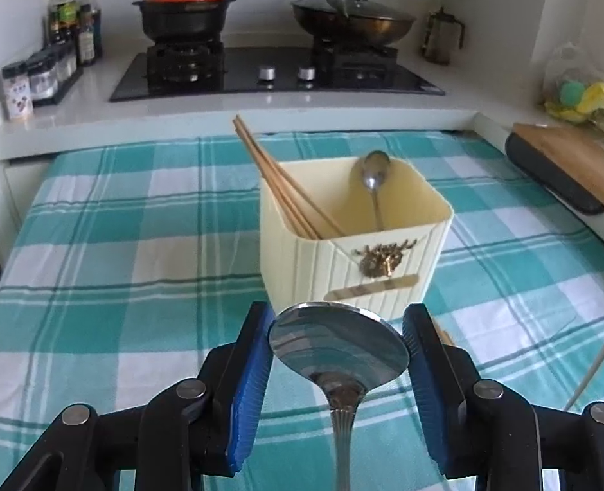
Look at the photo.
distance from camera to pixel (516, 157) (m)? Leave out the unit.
0.671
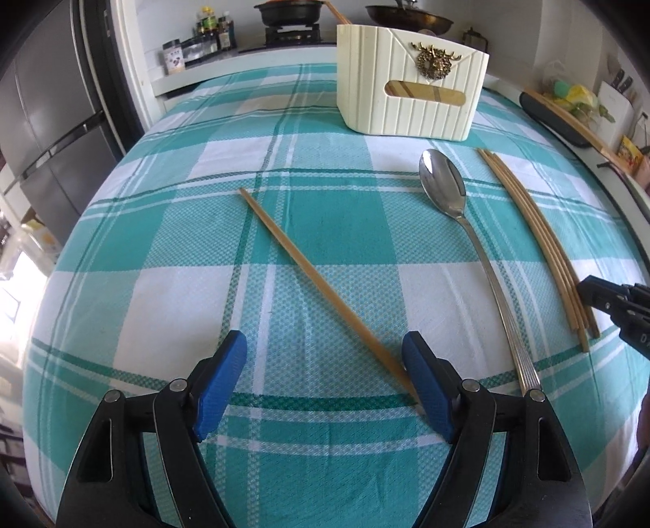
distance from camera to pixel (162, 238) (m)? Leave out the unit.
0.161
